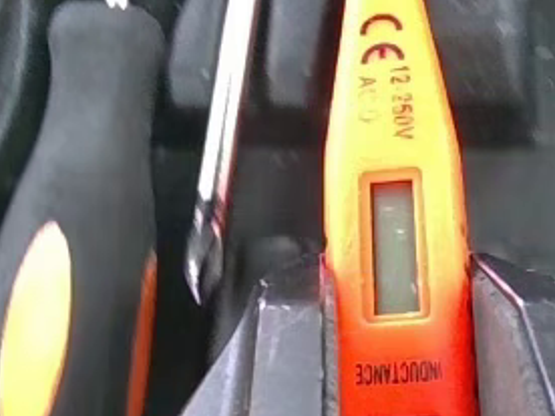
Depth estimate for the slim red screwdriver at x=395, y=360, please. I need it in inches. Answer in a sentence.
Measured from the camera, the slim red screwdriver at x=395, y=360 is 3.4 in away.
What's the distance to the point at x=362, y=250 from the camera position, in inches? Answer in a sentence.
The range from the camera to the point at x=362, y=250 is 3.7 in.
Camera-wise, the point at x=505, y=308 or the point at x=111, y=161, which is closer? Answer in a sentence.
Of the point at x=505, y=308 and the point at x=111, y=161, the lower depth value goes to the point at x=505, y=308.
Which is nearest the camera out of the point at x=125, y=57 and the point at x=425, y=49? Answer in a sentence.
Weighing the point at x=125, y=57 against the point at x=425, y=49 for camera distance, the nearer is the point at x=425, y=49.
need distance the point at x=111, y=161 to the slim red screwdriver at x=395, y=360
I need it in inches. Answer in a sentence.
Going straight from the point at x=111, y=161 to the slim red screwdriver at x=395, y=360 covers 2.2 in.
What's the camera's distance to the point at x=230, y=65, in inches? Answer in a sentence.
The point at x=230, y=65 lies at roughly 5.1 in from the camera.
